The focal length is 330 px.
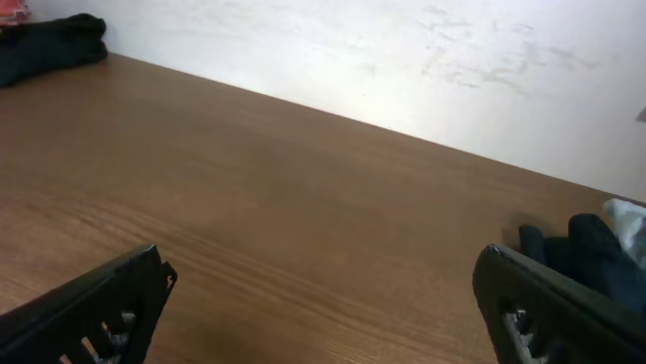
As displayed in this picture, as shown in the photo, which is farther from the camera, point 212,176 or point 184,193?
point 212,176

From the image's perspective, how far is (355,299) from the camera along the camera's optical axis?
304mm

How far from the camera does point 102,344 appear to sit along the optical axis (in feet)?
0.266

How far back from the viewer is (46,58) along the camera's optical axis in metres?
0.579

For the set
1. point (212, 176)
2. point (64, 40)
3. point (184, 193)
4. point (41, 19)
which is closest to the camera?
point (184, 193)

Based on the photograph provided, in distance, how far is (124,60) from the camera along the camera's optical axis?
30.17 inches

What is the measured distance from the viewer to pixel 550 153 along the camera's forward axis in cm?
55.7

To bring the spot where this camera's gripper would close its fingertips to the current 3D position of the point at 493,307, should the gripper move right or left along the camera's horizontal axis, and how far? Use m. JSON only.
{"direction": "right", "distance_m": 0.044}

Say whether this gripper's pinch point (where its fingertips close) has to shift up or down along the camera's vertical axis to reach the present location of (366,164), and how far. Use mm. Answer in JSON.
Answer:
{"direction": "up", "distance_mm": 61}

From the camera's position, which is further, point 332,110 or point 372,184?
point 332,110

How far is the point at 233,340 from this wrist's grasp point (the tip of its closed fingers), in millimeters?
197

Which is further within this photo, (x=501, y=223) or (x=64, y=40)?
(x=64, y=40)

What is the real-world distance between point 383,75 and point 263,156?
252 millimetres

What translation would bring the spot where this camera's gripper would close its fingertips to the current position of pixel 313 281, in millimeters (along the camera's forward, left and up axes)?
(219, 6, -62)

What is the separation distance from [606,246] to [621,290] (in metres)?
0.054

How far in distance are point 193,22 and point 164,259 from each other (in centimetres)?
48.6

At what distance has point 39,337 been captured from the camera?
6.1 centimetres

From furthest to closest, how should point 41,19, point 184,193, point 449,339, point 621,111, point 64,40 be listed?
point 41,19
point 64,40
point 621,111
point 184,193
point 449,339

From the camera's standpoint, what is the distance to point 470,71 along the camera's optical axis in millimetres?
526

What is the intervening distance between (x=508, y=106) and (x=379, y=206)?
302 mm

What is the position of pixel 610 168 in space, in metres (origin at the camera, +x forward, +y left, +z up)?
(0.544, -0.487, 0.021)

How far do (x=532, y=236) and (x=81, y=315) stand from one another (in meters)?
0.462

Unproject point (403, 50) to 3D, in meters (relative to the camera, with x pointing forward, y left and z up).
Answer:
(0.537, -0.137, 0.215)

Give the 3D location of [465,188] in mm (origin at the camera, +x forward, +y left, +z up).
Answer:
(503, -225, -12)

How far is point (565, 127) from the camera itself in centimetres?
53.1

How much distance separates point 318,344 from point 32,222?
0.304 metres

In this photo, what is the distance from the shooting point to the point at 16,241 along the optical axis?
302mm
